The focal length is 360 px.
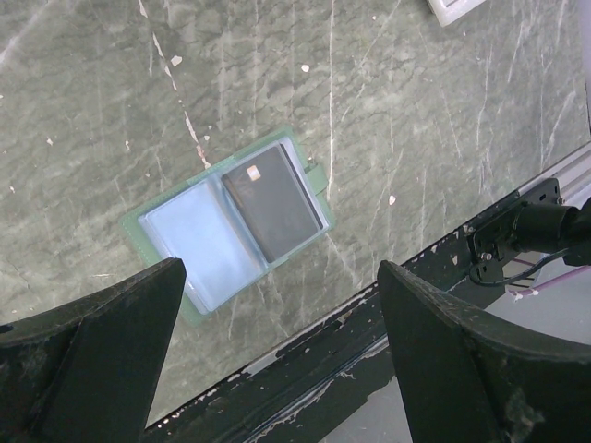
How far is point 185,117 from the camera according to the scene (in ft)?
0.91

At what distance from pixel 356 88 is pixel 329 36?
2.10 inches

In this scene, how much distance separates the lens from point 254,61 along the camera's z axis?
29.9 cm

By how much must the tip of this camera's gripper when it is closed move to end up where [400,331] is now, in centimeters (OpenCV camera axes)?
(2.8, 1.1, -5.0)

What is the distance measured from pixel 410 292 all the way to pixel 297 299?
0.773 feet

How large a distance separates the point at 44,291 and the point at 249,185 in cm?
16.3

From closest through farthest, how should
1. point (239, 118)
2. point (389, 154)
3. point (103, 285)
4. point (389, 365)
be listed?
point (389, 365) → point (103, 285) → point (239, 118) → point (389, 154)

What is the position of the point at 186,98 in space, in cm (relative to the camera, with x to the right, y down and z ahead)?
(-8.3, -9.7, 27.7)

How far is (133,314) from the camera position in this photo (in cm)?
10.0

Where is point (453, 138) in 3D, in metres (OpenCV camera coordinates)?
(0.187, -0.100, 0.421)

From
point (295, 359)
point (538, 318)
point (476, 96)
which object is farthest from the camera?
point (538, 318)

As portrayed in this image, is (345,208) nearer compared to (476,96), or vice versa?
(345,208)

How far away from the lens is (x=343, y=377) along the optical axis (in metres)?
0.37

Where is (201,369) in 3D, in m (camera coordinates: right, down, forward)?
(-0.078, 0.123, 0.303)

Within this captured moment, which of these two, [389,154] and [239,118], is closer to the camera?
[239,118]

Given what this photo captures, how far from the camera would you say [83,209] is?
251 mm

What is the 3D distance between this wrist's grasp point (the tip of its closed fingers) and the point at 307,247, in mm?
192

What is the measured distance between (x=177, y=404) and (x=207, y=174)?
190 mm

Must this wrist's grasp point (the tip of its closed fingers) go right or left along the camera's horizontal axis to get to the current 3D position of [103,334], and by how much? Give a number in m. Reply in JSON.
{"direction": "left", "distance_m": 0.046}

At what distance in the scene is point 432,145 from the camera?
40.6 cm

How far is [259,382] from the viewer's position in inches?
12.93

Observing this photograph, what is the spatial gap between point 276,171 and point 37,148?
168 mm

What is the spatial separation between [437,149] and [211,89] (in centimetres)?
26.1

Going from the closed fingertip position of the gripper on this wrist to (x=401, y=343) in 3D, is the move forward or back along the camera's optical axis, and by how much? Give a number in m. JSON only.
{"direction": "back", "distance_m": 0.051}

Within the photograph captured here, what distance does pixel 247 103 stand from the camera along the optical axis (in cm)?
30.0

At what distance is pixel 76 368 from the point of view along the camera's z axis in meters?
0.07

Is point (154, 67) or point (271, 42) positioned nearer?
point (154, 67)
